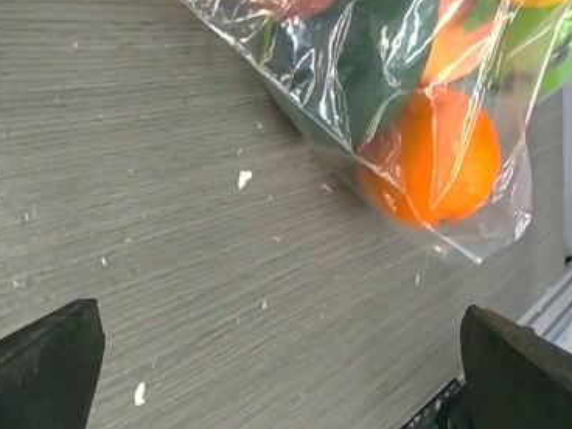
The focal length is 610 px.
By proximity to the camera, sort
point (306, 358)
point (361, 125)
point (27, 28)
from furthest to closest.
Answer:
point (306, 358) → point (361, 125) → point (27, 28)

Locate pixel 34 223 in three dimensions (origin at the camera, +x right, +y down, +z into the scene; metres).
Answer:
(-0.086, 0.003, 0.208)

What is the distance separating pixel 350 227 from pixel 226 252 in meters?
0.101

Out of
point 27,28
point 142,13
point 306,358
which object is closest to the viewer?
point 27,28

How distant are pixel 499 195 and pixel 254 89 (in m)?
0.148

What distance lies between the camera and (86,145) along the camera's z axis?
223 millimetres

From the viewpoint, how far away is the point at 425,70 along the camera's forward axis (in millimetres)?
287

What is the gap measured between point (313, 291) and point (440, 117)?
0.112m

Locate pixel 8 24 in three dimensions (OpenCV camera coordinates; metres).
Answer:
(-0.090, -0.062, 0.201)

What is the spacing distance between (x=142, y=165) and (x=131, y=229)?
1.01 inches

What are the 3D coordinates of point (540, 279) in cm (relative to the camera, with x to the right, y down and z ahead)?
(26.6, 6.8, 63.3)

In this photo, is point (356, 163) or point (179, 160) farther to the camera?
point (356, 163)

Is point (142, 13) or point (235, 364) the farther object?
point (235, 364)

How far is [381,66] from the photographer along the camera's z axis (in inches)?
10.61

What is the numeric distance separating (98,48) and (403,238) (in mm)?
245

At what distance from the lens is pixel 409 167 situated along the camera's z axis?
305 mm

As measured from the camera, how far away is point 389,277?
1.290 feet

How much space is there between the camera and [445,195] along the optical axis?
314 mm

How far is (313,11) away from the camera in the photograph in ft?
0.837

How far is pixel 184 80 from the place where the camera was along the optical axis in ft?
0.846

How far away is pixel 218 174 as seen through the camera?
27.4 cm

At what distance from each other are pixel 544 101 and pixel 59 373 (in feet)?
1.997

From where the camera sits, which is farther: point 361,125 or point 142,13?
point 361,125
